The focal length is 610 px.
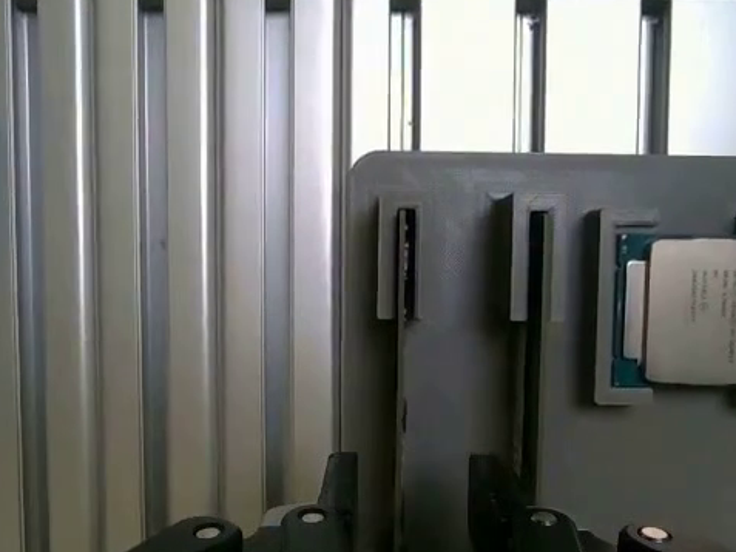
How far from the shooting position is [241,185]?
19.7cm

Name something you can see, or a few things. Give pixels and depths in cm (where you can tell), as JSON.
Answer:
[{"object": "ram", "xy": [401, 384], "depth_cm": 17.9}, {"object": "grey holder", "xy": [472, 446]}, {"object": "processor chip", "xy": [705, 312], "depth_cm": 17.3}]

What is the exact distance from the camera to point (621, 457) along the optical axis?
18.8 centimetres

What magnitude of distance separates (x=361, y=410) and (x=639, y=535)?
0.104m

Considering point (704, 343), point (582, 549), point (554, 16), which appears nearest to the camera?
point (582, 549)

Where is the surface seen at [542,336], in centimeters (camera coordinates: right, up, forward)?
(4.7, -1.6, 16.2)

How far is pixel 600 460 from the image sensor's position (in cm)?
18.8

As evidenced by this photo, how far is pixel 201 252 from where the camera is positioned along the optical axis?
0.645 ft

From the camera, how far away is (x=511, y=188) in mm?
187

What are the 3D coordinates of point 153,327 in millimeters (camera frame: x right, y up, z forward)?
(-70, -17, 198)

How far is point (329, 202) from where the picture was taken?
0.644 ft

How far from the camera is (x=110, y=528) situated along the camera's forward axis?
19.6 centimetres

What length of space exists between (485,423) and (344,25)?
134 millimetres

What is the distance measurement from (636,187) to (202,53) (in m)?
0.143

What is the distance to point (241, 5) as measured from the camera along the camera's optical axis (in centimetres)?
19.5

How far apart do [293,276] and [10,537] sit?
0.421 feet

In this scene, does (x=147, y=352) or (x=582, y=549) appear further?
(x=147, y=352)

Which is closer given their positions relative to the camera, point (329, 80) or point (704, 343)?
point (704, 343)
